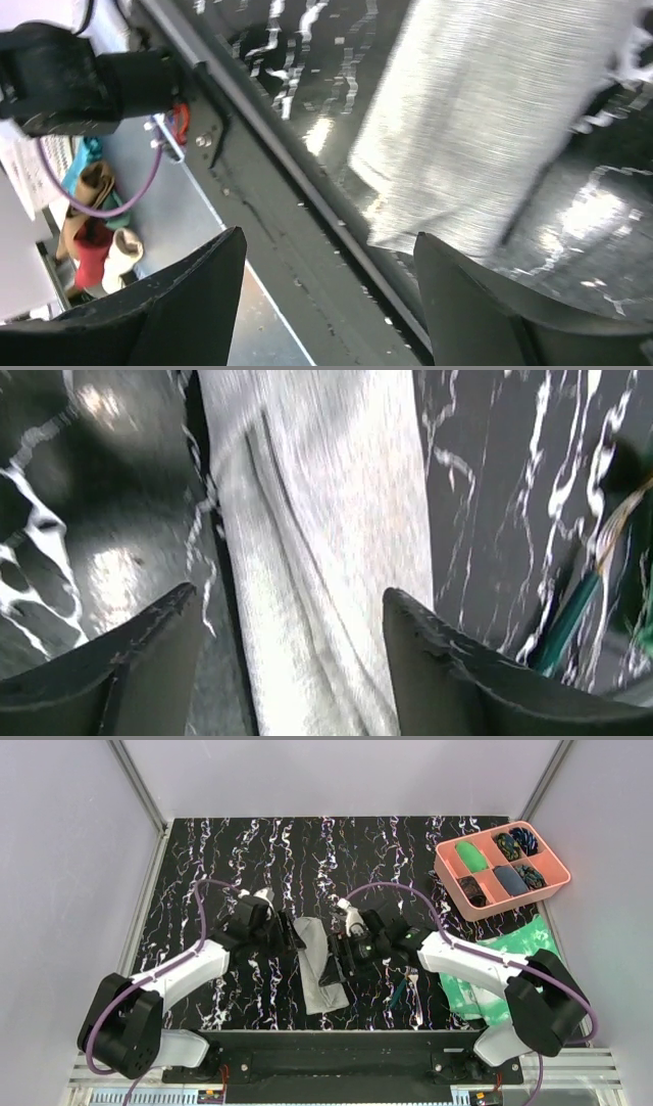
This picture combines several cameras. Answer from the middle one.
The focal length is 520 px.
> Compute the distance along the gripper's forward axis from the finger tips to the teal handle seen at 570,617.
101mm
> Compute the distance along the gripper's forward axis from the finger tips to the napkin seen at 313,473.
56mm
> Is the teal handle seen at 570,617 to the gripper's left or to its right?
Right
> If I wanted my jaws lined up with the napkin seen at 313,473, how far would I slide sideways?
Right by 6mm
